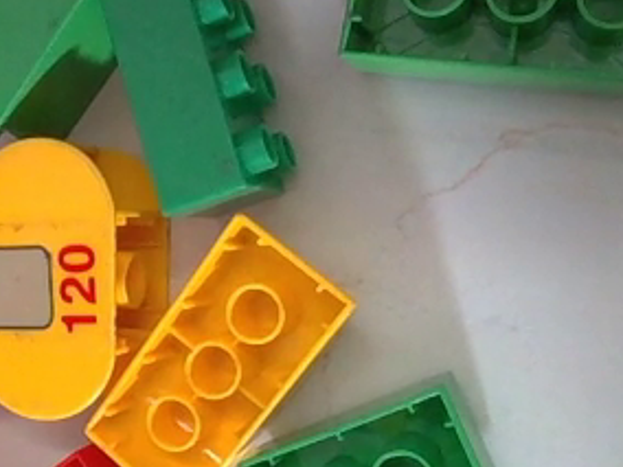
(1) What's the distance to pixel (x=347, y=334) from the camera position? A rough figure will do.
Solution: 20 centimetres
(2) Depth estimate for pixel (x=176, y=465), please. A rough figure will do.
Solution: 19 centimetres
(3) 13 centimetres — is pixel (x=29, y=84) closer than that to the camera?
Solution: no
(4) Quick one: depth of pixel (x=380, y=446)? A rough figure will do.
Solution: 18 centimetres
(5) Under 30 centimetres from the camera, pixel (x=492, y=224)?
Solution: yes
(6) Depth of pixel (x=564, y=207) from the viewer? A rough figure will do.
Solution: 19 centimetres
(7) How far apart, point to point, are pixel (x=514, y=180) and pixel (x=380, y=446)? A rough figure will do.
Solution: 6 centimetres
